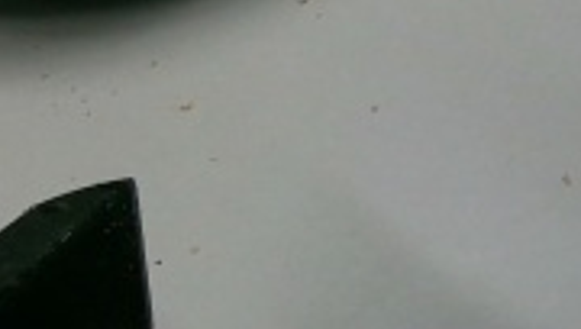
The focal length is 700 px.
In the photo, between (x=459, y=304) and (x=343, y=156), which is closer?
(x=459, y=304)

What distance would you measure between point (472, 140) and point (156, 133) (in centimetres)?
7.2

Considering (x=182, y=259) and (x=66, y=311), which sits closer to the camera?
(x=66, y=311)

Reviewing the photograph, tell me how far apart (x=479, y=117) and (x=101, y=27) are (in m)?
0.11

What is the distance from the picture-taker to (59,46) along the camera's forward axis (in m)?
0.20

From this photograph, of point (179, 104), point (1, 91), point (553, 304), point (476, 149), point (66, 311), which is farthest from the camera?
point (1, 91)

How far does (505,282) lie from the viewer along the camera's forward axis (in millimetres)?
120

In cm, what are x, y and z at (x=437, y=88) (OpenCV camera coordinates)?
(3.2, -1.6, 14.9)

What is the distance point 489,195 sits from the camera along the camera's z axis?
0.427 feet

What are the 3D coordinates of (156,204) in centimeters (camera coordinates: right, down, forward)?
(-2.7, 0.8, 15.4)

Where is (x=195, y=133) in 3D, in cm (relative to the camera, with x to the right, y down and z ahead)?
(-2.0, -0.7, 16.3)

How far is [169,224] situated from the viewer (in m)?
0.15

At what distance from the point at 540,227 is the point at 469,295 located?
0.02 metres

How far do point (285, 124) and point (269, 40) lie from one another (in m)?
0.03

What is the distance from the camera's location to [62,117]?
17.9 centimetres

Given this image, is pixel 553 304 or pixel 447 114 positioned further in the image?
pixel 447 114

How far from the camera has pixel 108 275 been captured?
0.08 m

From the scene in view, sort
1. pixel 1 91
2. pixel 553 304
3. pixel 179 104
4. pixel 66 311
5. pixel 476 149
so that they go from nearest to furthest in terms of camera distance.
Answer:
pixel 66 311, pixel 553 304, pixel 476 149, pixel 179 104, pixel 1 91

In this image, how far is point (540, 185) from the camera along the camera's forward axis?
0.13 metres

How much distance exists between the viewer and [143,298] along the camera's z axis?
0.09 metres

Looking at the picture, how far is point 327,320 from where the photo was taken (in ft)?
0.42

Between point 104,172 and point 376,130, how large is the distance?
61 millimetres
